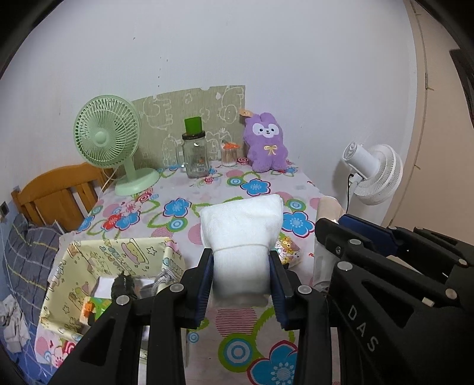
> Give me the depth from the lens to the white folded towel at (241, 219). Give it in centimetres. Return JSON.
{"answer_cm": 12}
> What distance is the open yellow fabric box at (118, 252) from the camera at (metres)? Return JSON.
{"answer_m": 0.22}
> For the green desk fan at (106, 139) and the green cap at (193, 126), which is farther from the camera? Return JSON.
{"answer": "green cap"}
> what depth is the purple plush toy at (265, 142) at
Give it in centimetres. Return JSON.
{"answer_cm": 56}
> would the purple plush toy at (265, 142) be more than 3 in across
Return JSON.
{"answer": true}
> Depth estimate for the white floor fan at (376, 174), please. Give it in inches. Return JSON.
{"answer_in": 23}
